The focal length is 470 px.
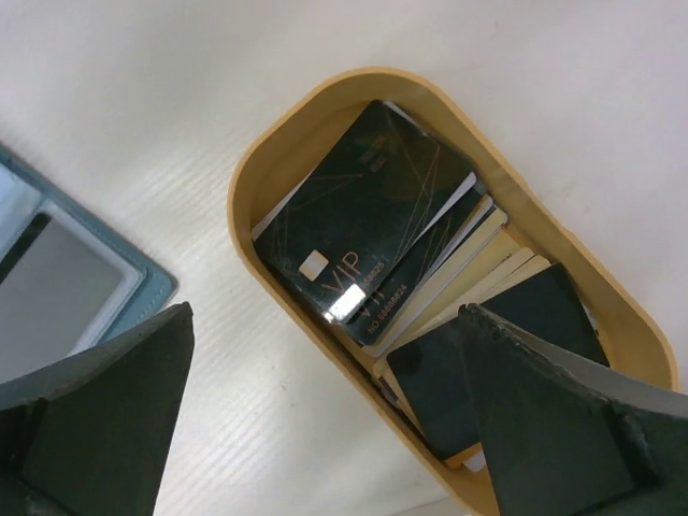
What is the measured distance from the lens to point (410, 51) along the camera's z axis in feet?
0.732

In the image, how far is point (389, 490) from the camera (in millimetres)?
215

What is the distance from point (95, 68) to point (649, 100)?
0.267 m

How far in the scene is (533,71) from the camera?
8.79 inches

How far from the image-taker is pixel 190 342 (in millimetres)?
146

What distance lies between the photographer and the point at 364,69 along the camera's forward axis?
179 mm

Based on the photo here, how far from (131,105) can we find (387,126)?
12.5 cm

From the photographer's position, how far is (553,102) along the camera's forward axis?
223 mm

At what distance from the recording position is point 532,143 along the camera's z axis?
222 mm

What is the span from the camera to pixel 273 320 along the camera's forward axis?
8.59 inches

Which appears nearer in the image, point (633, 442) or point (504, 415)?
point (633, 442)

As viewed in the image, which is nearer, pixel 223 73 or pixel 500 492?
pixel 500 492

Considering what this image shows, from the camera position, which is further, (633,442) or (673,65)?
(673,65)

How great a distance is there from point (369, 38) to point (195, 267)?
138 mm

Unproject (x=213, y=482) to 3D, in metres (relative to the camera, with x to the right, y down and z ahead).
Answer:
(-0.061, 0.105, 0.215)

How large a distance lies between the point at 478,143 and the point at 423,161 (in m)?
0.025

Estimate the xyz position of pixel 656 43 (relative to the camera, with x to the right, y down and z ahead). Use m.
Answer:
(0.148, -0.102, 0.224)
